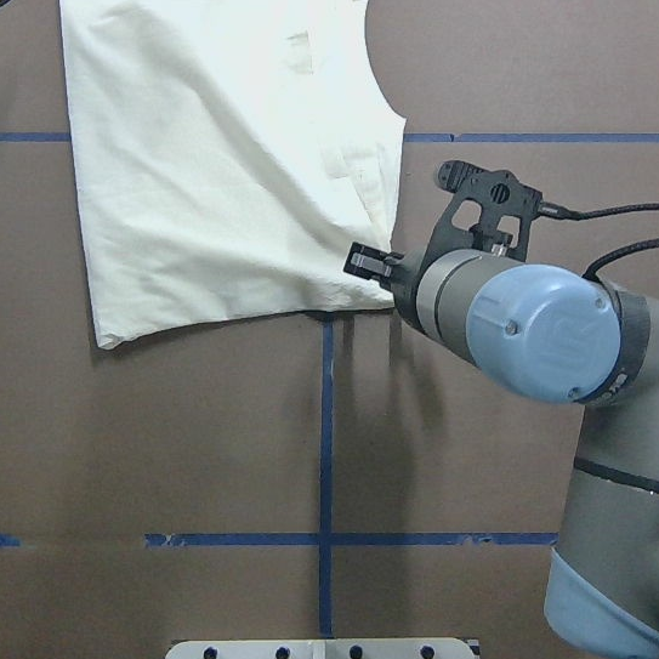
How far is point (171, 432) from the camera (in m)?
0.789
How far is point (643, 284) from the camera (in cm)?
84.3
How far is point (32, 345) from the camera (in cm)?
81.7
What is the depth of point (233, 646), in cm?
71.4
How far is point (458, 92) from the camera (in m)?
0.923
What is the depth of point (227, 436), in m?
0.790
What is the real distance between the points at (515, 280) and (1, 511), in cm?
53.6
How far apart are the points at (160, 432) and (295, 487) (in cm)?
13.5
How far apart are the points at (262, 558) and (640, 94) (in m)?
0.618
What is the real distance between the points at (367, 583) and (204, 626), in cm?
14.5
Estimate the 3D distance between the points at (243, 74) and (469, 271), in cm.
44.9
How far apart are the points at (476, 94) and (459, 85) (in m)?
0.021
